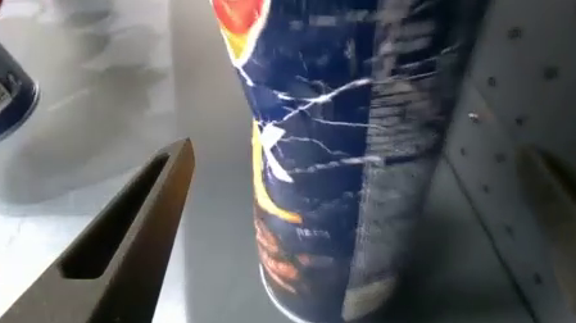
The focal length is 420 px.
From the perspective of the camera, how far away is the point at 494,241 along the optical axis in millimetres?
216

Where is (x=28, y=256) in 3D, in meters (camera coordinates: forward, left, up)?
(0.232, 0.135, -0.050)

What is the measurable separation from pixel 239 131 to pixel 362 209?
171mm

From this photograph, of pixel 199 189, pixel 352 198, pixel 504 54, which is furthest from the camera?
pixel 199 189

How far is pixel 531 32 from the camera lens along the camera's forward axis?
161 mm

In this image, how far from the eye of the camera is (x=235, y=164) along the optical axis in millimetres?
263

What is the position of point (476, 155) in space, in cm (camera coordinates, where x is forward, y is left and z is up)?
(21.8, -10.2, 0.3)

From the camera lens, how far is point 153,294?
96 millimetres

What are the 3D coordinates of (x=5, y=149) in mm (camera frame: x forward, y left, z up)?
(277, 175, 7)

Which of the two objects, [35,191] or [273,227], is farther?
[35,191]

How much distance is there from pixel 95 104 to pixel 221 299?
16.9cm

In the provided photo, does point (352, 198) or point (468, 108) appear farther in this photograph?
point (468, 108)

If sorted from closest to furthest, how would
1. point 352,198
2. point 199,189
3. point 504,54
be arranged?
point 352,198, point 504,54, point 199,189

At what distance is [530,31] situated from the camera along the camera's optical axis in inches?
6.37

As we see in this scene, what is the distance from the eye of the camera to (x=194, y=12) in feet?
1.186

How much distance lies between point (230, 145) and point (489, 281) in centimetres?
17.1

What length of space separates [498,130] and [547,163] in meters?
0.102

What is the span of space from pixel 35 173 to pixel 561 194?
0.901 ft

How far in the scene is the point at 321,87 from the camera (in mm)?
90

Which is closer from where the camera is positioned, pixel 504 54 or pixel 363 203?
pixel 363 203

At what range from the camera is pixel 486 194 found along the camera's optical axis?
0.705ft

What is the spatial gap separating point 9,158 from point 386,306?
24.1 centimetres

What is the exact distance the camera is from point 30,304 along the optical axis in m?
0.075
